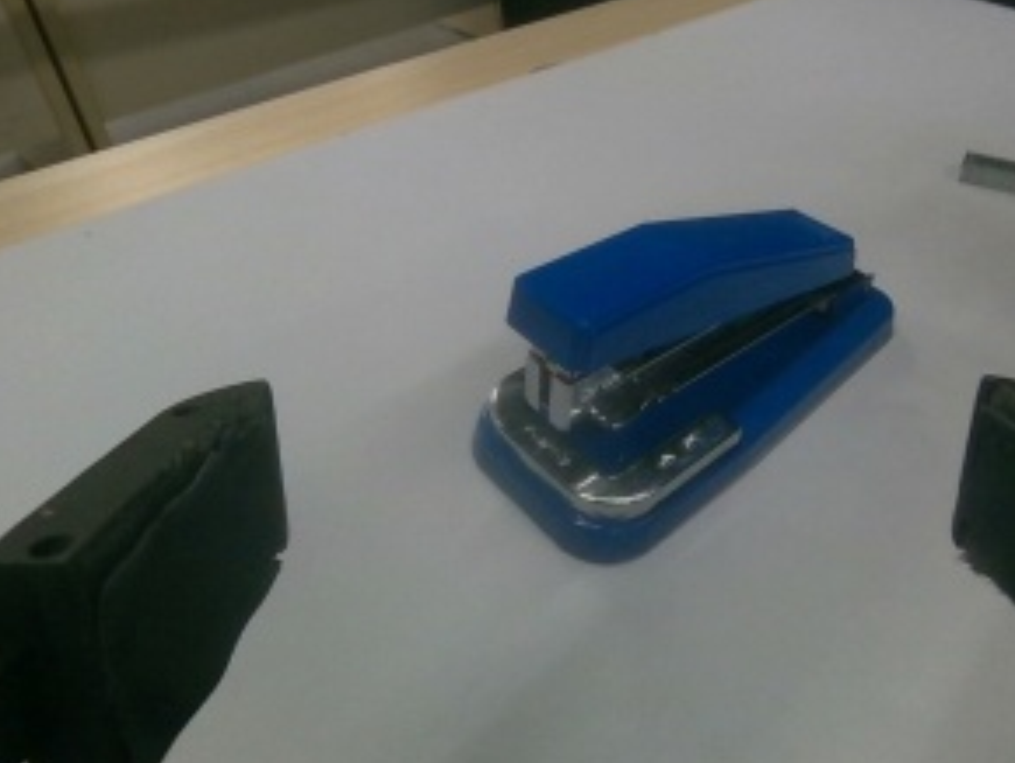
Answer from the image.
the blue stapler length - 0.113 m
